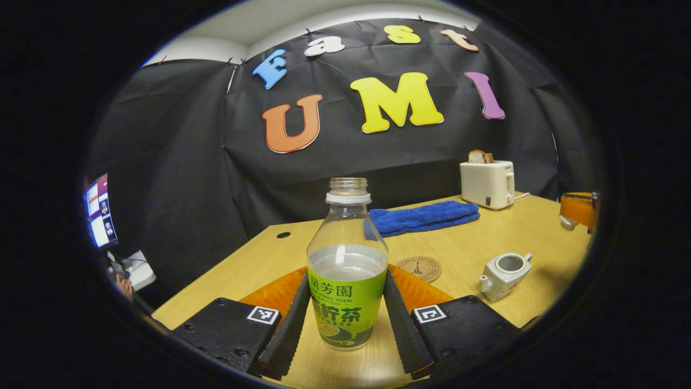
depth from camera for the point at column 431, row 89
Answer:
Estimated at 51.7 centimeters.
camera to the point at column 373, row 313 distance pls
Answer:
The camera is 10.7 centimeters from the point at column 373, row 313.
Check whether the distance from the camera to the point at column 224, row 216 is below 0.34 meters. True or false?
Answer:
False.
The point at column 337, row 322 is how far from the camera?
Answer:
Depth: 9.8 centimeters.
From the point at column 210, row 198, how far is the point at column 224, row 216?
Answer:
About 11.8 centimeters.
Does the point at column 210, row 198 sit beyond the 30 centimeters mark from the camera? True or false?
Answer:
True.
